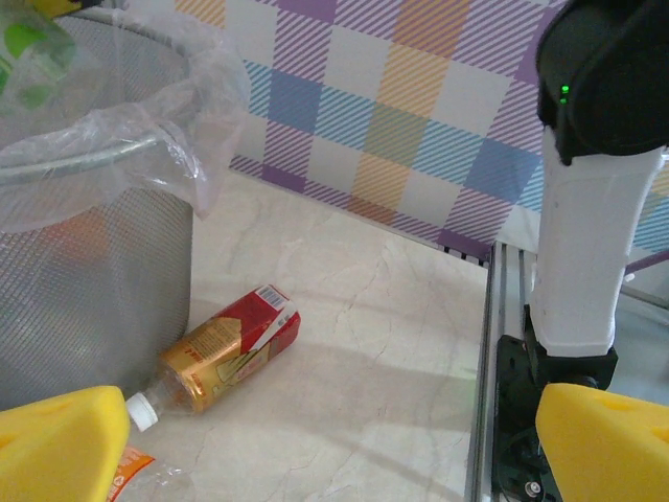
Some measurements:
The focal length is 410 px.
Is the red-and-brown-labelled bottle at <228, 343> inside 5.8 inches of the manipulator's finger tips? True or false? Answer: False.
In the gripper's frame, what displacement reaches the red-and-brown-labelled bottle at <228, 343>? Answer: Left 3.7 inches, down 6.9 inches and forward 9.5 inches.
